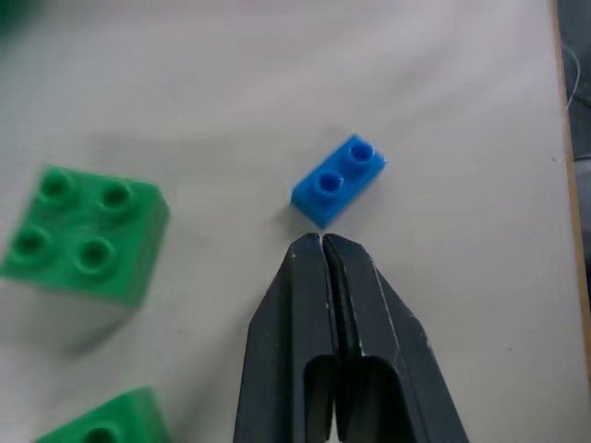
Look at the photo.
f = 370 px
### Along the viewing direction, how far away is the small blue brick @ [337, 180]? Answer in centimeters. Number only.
11.9

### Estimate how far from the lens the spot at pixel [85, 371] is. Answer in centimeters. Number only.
9.6

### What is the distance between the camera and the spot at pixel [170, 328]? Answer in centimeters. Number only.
10.1

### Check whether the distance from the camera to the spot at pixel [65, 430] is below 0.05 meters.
no

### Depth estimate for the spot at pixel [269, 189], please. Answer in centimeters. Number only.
12.2

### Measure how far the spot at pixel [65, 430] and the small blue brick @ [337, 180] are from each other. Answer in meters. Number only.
0.097

